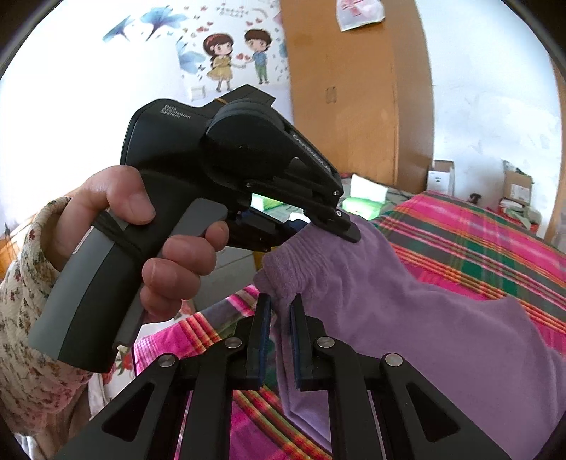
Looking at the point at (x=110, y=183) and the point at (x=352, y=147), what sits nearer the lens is the point at (x=110, y=183).
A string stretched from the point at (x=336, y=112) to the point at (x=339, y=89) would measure 0.14 m.
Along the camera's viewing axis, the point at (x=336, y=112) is 1.06 m out.
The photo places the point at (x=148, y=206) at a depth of 0.08 m.
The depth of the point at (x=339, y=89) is 0.96 m.
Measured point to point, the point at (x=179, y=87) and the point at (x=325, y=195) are 1.36 m apart.
